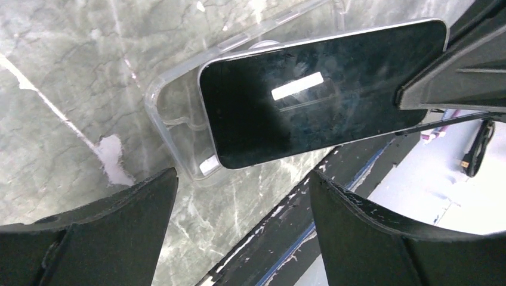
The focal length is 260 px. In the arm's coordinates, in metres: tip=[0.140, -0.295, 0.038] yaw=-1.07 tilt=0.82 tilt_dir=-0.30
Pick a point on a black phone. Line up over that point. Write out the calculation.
Black phone: at (299, 95)
Where the gripper would land: (226, 165)
Error right in the picture: about 0.034 m
Error up in the picture: about 0.044 m
Picture right, in the arm's axes = (cos(yaw), sin(yaw)) = (cos(-1.07), sin(-1.07)) = (0.480, -0.877)
Picture up, in the arm's axes = (-sin(yaw), cos(yaw)) = (0.877, 0.480)
Move = error right * picture right + error up * picture up = 0.034 * (0.480, -0.877) + 0.044 * (0.877, 0.480) = (0.055, -0.009) m
New position = tip + move = (0.140, -0.295) + (0.055, -0.009) = (0.195, -0.304) m
Length of the move = sqrt(0.055^2 + (-0.009)^2) = 0.056 m
Lined up before moving (within 0.02 m)? 0.056 >= 0.02, so no
